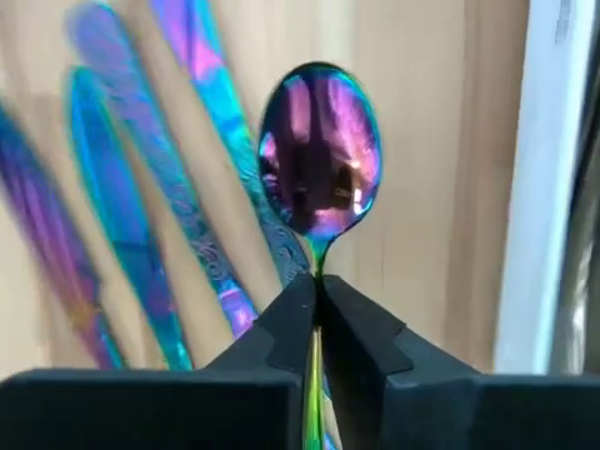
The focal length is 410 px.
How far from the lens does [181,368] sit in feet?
0.525

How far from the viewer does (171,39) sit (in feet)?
0.462

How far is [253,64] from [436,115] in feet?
0.219

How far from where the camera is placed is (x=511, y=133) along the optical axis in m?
0.143

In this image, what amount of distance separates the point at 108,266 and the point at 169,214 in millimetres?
34

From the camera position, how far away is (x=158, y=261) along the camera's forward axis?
0.506ft

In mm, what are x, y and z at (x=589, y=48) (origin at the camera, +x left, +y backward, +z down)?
(-86, -124, -52)

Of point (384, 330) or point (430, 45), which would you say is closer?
point (384, 330)

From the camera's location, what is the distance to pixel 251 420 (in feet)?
0.114

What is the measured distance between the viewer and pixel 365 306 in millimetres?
86

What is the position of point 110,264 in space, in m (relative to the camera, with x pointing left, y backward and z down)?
(0.075, -0.155, 0.016)

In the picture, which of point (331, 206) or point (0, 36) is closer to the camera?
point (331, 206)

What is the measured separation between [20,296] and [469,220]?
0.588 ft

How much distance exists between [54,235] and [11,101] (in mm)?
53

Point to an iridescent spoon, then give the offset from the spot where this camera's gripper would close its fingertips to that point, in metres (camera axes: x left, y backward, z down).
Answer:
(319, 149), offset (-0.001, 0.011, -0.038)

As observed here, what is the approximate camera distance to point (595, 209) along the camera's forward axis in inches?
5.21

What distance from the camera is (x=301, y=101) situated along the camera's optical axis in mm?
97

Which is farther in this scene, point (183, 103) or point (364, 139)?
point (183, 103)
